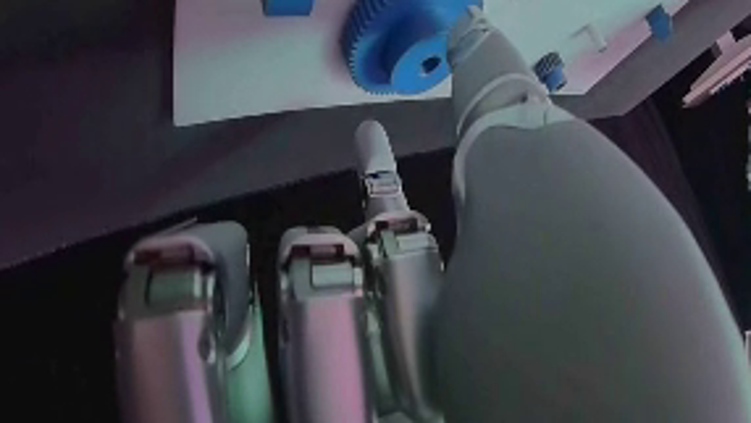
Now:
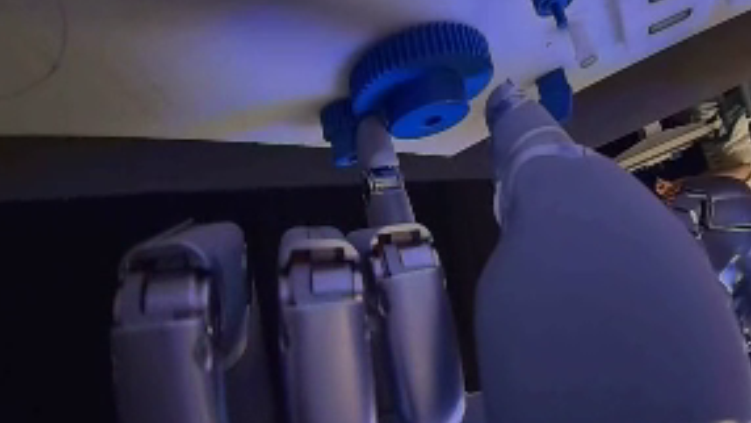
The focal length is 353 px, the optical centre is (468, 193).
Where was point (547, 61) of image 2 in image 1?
[651, 1]
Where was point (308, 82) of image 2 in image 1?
[540, 43]
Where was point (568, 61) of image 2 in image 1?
out of view
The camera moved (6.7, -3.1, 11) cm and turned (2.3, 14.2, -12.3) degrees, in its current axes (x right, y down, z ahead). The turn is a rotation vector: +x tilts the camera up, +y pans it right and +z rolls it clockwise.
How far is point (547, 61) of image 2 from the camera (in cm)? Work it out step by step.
Same point in image 1: (651, 1)
Lens distortion: too large to triangulate
Depth ≈ 18.6 cm
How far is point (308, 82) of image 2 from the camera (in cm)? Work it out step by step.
Same point in image 1: (540, 43)
Lens distortion: too large to triangulate
Depth ≈ 12.4 cm
